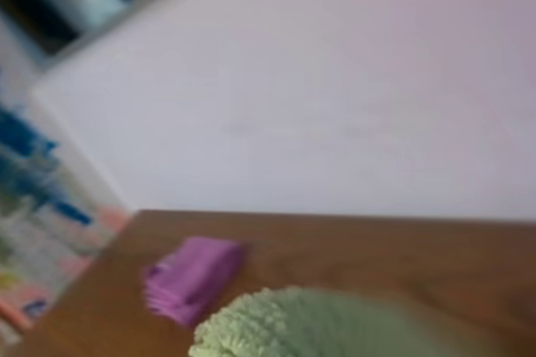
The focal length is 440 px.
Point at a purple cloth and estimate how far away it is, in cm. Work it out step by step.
Location: (189, 276)
Edges: (159, 314), (215, 238)
Size in pixels = sqrt((215 - 159)^2 + (314 - 238)^2) = 94 px
Physical size ≈ 14.7 cm
Depth = focal length * physical size / size in pixels = 440 * 14.7 / 94 = 68.8 cm
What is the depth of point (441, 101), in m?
0.445
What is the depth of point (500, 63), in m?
0.388
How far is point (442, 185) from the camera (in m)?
0.507
